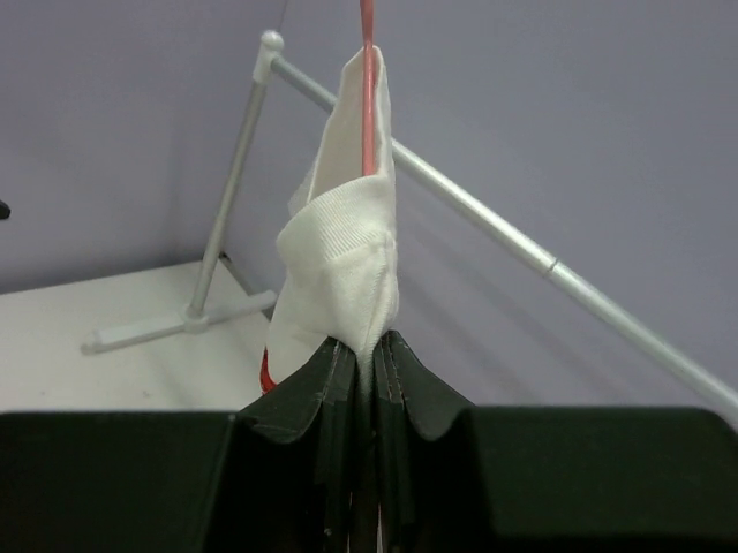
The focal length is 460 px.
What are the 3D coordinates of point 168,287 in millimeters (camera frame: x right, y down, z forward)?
(-399, 26, 920)

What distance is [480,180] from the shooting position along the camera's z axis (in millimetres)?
614

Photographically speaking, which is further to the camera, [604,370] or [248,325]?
[248,325]

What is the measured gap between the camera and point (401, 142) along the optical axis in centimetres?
68.5

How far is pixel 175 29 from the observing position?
705 mm

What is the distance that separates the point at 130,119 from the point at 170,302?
0.344m

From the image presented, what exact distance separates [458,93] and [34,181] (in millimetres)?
664

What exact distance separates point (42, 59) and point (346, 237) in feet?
2.321

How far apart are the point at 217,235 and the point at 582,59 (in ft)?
1.881

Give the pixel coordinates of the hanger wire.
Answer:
[367, 81]

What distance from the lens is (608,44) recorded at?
48.7 cm

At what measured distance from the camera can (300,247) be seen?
14.2 cm

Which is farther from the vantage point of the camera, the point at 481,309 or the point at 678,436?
the point at 481,309

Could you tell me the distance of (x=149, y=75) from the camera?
0.723 meters

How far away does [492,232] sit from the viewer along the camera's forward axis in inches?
15.79

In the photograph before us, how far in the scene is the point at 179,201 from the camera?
924 millimetres

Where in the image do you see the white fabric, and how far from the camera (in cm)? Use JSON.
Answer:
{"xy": [346, 254], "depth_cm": 13.4}

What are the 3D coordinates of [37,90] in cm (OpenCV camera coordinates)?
(-46.3, -26.1, 63.4)

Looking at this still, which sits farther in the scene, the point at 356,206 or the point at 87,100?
the point at 87,100
